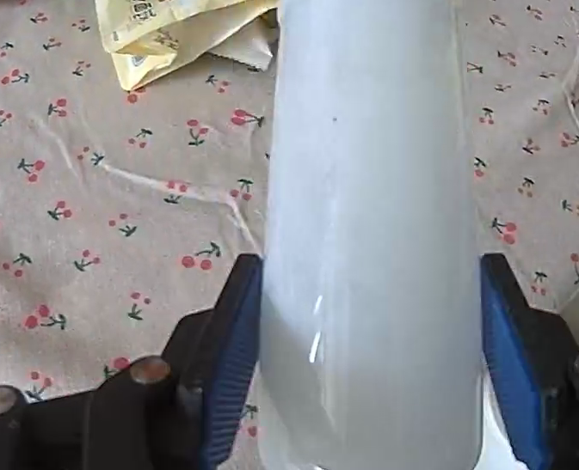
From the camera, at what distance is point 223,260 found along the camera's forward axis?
237 millimetres

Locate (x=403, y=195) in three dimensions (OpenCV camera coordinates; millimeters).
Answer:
(22, -8, 100)

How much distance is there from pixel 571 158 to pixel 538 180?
34 millimetres

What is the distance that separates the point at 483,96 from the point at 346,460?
268 mm

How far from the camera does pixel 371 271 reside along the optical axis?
0.319 feet

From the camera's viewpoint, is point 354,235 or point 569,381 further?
point 354,235

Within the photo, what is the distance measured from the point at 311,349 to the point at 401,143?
0.044 meters

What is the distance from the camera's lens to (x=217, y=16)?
0.268 metres

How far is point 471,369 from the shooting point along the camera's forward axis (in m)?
0.099

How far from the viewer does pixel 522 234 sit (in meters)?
0.258

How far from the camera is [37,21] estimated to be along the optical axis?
0.975 feet

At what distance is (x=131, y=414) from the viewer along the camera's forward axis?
0.239 ft

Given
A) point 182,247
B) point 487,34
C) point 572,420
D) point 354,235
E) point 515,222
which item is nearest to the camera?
point 572,420

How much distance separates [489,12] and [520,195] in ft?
0.557

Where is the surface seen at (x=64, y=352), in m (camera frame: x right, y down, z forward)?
(-0.093, 0.051, 0.203)

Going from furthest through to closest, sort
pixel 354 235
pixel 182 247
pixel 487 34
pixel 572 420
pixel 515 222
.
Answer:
pixel 487 34 > pixel 515 222 > pixel 182 247 > pixel 354 235 > pixel 572 420

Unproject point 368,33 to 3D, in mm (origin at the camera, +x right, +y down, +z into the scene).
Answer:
(17, -44, 108)

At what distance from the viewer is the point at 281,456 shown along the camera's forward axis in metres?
0.097

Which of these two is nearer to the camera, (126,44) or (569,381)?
(569,381)

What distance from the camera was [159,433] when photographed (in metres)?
0.075

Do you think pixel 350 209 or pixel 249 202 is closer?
pixel 350 209

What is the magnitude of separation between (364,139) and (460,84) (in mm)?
31

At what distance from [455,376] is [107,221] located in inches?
7.32
